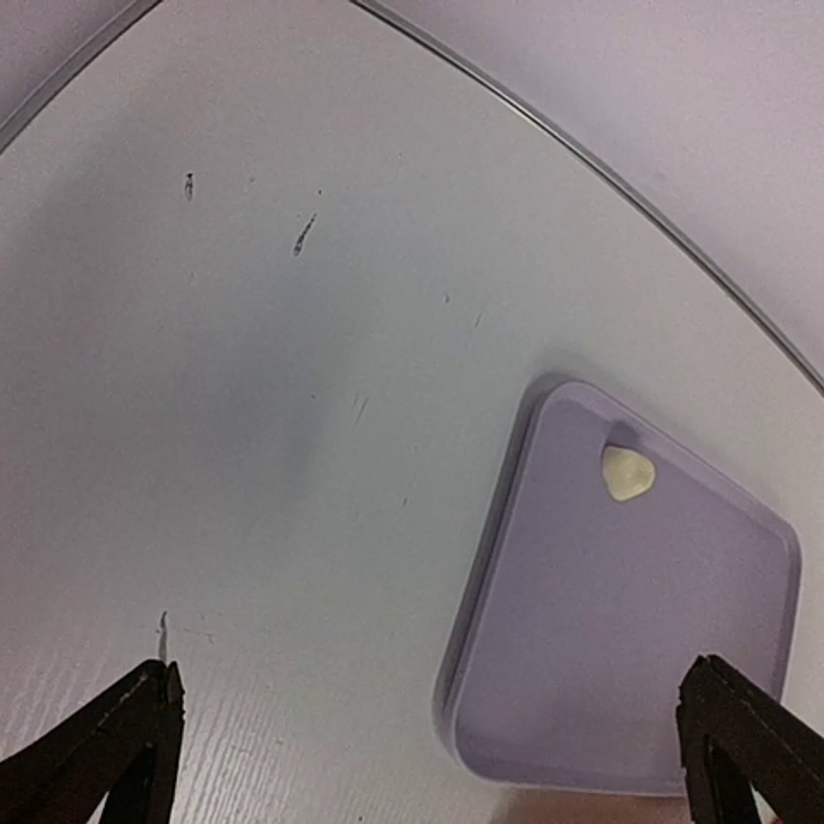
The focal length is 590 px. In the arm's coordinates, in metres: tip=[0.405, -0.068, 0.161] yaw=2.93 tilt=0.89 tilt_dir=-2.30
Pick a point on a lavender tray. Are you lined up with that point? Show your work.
Lavender tray: pixel (603, 599)
Where the gripper would land if lowered straight down: (236, 624)
Error right in the picture ≈ 0.200 m
Error up in the picture ≈ 0.006 m
Picture right, in the arm's axes = (cos(yaw), sin(yaw)) = (cos(2.93), sin(2.93)) = (-0.978, 0.210)
Picture up, in the arm's axes = (-sin(yaw), cos(yaw)) = (-0.210, -0.978)
Move = error right · picture right + error up · picture up = 0.200 · (-0.978, 0.210) + 0.006 · (-0.210, -0.978) = (-0.197, 0.036) m
New position = tip + move = (0.405, -0.068) + (-0.197, 0.036) = (0.208, -0.032) m
Distance to move = √((-0.197)² + 0.036²) = 0.200 m
Lined up (within 0.02 m)? 0.200 ≥ 0.02, so no
